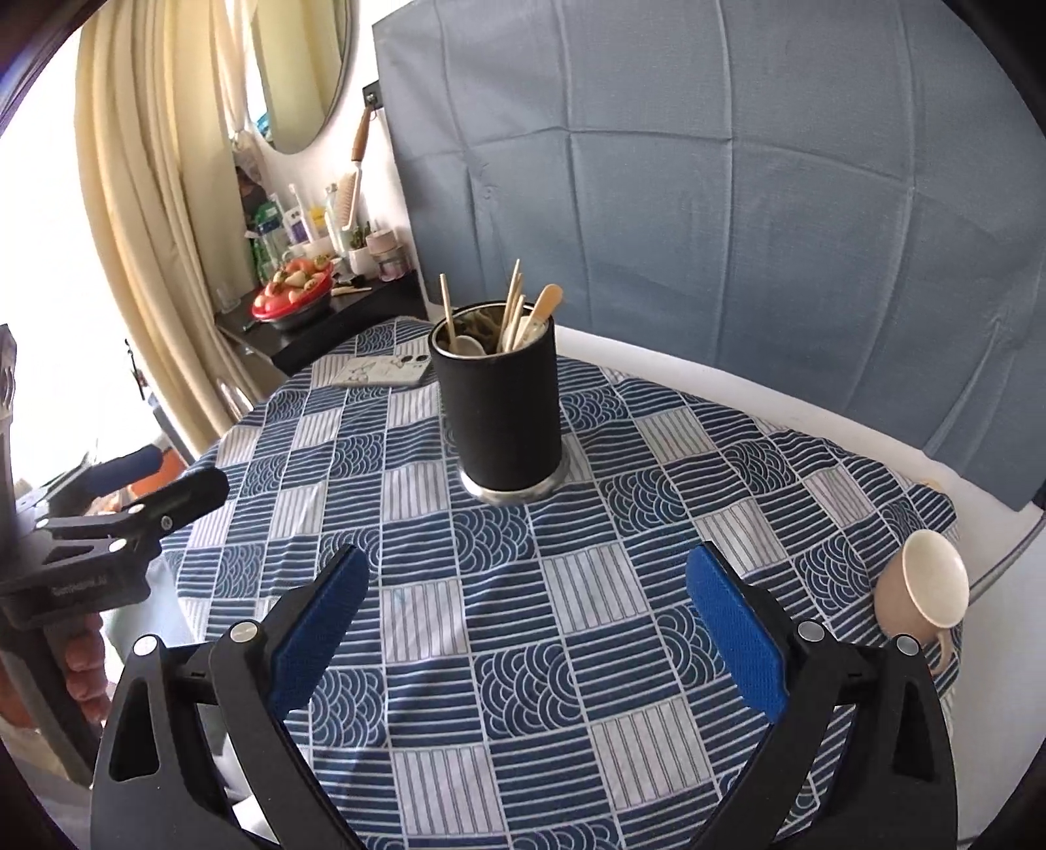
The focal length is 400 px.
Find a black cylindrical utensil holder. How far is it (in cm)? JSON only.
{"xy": [499, 399], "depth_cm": 31.6}
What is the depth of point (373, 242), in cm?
69.3
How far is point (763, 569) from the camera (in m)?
0.29
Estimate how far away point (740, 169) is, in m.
0.32
